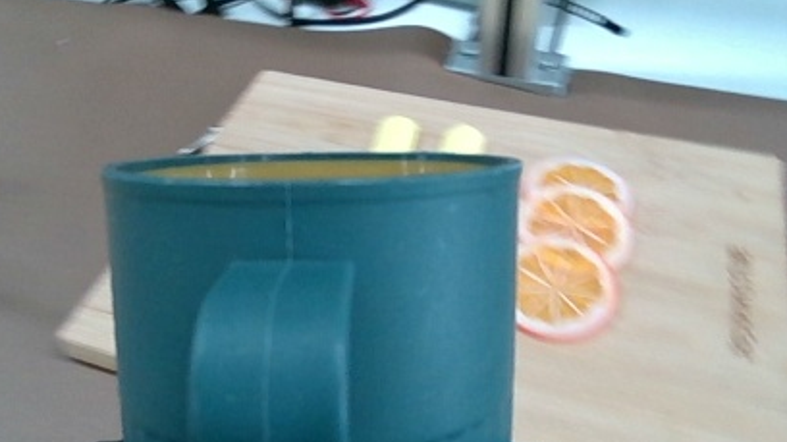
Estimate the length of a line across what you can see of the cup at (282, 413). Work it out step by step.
Physical span: about 6.4 cm
Opposite edges: (122, 413), (510, 413)
Span in pixels = 510 - 122 = 388 px
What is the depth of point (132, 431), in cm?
12.1
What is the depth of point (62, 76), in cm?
54.7
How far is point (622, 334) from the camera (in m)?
0.342
